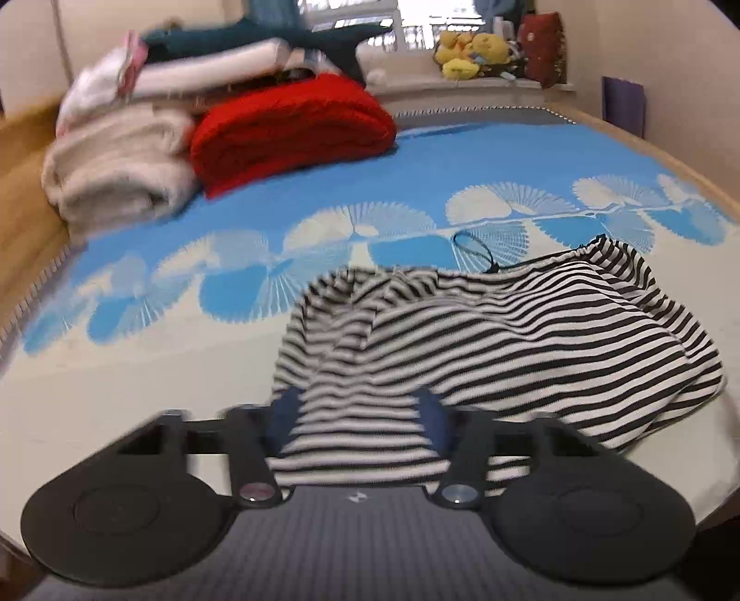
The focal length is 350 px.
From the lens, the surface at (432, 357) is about 0.29 m away.
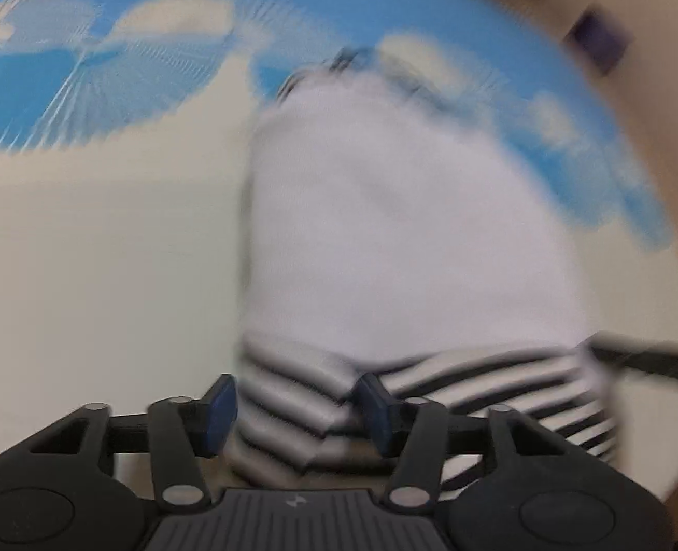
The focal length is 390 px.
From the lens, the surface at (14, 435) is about 0.13 m away.
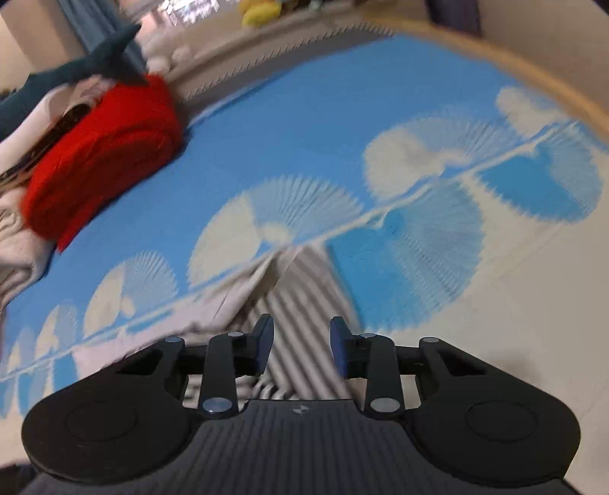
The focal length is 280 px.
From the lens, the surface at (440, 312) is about 0.27 m away.
